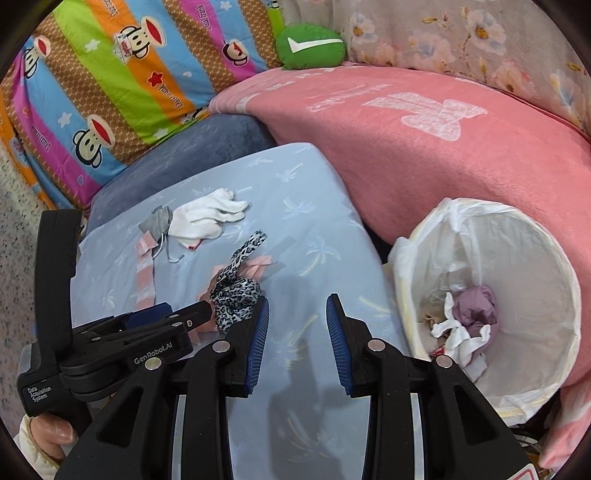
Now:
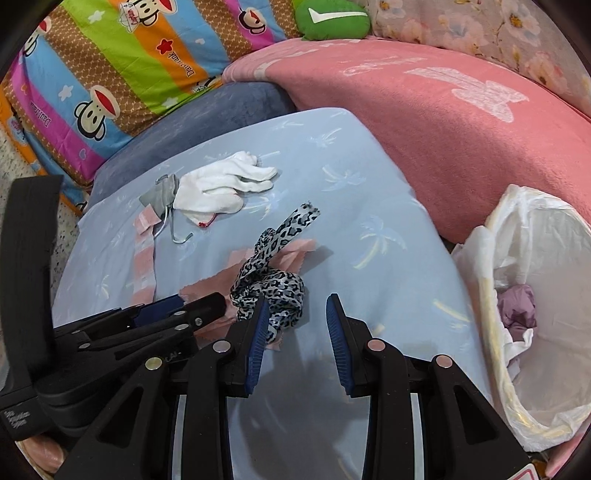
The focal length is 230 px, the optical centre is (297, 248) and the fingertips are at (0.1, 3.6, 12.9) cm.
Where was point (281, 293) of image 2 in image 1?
[242, 292]
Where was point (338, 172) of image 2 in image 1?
[294, 203]
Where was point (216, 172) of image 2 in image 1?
[201, 206]
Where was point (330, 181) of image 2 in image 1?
[288, 210]
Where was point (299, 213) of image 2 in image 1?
[253, 238]
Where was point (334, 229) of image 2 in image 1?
[287, 248]
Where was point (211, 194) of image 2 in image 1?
[197, 224]
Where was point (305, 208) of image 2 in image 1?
[257, 234]
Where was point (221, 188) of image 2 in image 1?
[204, 219]
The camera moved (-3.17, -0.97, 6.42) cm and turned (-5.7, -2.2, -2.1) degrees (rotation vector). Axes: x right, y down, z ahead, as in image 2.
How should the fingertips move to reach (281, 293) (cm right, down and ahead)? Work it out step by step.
Match in image 1: (242, 292)
Lens distortion: too large to triangulate
Estimated depth ≈ 13.8 cm
Right of the camera = (x − centre x) × depth ÷ focal length = (281 − 297) × 13.8 ÷ 230 = -1.0 cm
Down from the camera = (y − centre y) × depth ÷ focal length = (293 − 248) × 13.8 ÷ 230 = 2.7 cm
Offset = (right, down, depth) − fingertips = (-1.0, 2.7, 13.8) − (0.1, 3.6, 12.9) = (-1.1, -0.9, 0.9) cm
Is that point where the fingertips would close? maybe
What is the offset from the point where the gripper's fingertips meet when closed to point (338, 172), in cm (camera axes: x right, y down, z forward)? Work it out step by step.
Match in image 1: (294, 203)
Lens distortion: small
With the camera's turn undone = (294, 203) rotated by (5.7, 2.2, 2.1) degrees = (305, 179)
Shift in x = 305 − 338 = -33 px
Pixels from centre = 305 − 297 = 8 px
Depth = (focal length × move right − pixels from centre × move ahead) ÷ shift = (230 × (-3.17) − 8 × 6.42) ÷ (-33) = (-729.1 − 51.36) ÷ (-33) = -780.46 ÷ (-33) = 23.7 cm
Right of the camera ≈ 4.4 cm
Down from the camera ≈ -8.2 cm
Offset = (right, down, depth) − fingertips = (4.4, -8.2, 23.7) − (0.1, 3.6, 12.9) = (4.3, -11.8, 10.8) cm
Is that point where the fingertips would close? no
